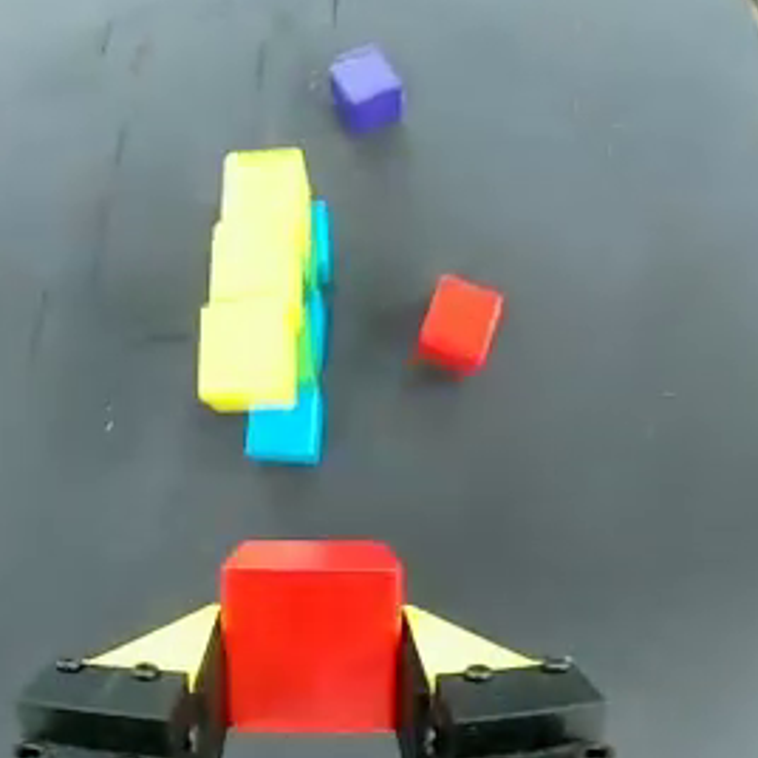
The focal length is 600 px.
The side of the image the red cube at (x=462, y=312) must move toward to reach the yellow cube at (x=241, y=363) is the left.
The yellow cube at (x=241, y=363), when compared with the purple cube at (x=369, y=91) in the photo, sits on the left.
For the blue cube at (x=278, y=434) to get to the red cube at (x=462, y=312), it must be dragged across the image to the right.
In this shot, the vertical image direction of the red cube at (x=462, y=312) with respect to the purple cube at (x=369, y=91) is down.
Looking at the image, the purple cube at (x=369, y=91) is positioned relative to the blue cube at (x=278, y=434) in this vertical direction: up.
